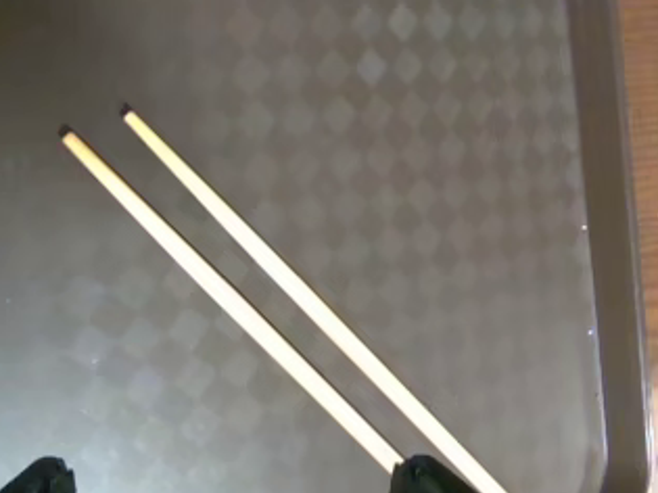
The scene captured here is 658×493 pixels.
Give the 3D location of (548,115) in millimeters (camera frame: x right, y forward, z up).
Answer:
(96, 321, 58)

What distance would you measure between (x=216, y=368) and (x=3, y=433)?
0.246 ft

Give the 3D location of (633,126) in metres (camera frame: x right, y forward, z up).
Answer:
(0.145, 0.353, 0.058)

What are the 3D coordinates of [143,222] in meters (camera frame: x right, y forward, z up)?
(-0.064, 0.227, 0.008)

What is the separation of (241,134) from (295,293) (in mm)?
62

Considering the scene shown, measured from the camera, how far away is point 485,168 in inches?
11.93

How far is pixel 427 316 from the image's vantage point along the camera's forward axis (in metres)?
0.29

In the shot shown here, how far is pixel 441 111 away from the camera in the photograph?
0.29 meters

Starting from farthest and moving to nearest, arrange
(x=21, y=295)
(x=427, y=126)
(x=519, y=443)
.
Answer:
(x=519, y=443) → (x=427, y=126) → (x=21, y=295)

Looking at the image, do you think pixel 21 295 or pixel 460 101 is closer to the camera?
pixel 21 295

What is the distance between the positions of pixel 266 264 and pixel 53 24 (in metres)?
0.11

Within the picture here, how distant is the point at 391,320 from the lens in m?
0.28

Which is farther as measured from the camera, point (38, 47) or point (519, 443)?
point (519, 443)

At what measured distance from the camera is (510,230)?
12.21 inches

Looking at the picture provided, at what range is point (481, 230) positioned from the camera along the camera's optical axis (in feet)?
0.99

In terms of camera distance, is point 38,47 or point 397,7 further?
point 397,7

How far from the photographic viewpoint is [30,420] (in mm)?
208

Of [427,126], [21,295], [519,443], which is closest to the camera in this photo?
[21,295]

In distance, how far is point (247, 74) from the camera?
24.7 centimetres

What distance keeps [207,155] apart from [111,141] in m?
0.04

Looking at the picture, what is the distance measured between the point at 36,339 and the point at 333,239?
0.12 meters

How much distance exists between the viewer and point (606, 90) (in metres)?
0.33

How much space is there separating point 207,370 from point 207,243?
4.6 centimetres
